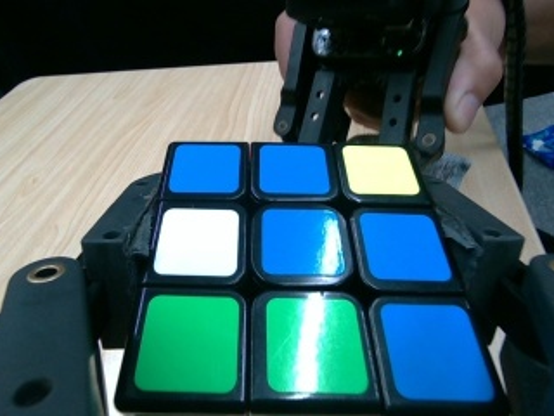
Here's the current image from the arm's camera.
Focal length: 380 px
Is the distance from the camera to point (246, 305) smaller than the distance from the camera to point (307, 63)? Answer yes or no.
Yes
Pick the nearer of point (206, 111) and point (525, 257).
Point (525, 257)
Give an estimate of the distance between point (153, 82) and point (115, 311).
0.468 m
